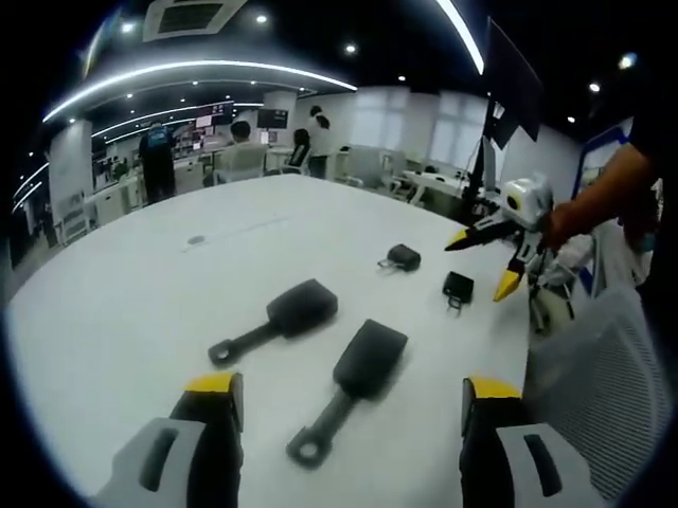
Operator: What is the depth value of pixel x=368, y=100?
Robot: 157.2in
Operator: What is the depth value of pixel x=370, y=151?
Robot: 101.4in
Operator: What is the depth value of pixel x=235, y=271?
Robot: 12.8in
